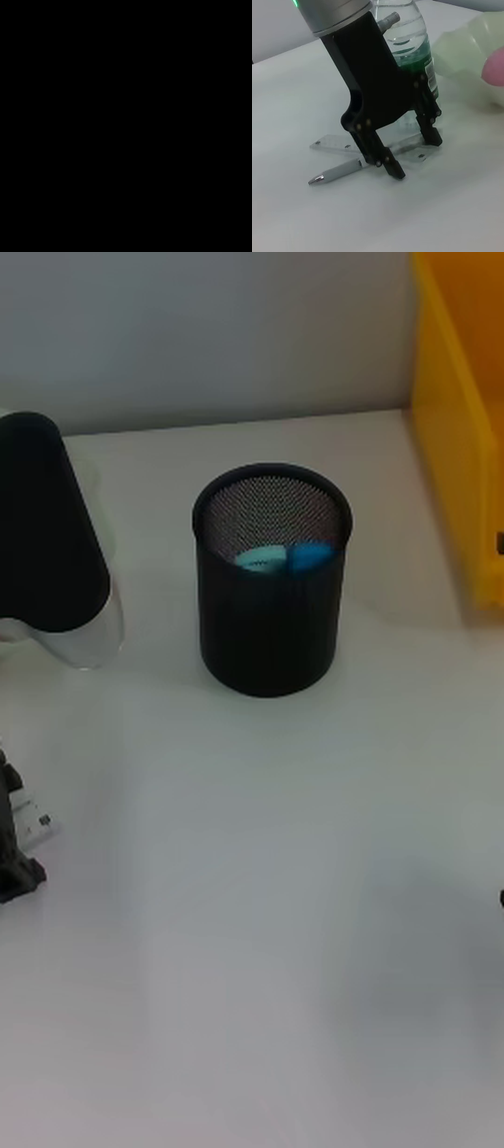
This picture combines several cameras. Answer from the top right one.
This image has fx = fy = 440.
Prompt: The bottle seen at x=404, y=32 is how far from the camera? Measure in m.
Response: About 0.441 m.

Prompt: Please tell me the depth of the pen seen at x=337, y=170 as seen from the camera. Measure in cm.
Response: About 45.2 cm.

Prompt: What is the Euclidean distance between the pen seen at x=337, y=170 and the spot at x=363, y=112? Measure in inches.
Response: About 4.0 in.

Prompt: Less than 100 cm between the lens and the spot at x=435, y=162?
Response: Yep.

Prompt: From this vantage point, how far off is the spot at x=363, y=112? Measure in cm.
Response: About 37.3 cm.

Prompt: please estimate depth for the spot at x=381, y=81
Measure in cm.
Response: About 37.0 cm.

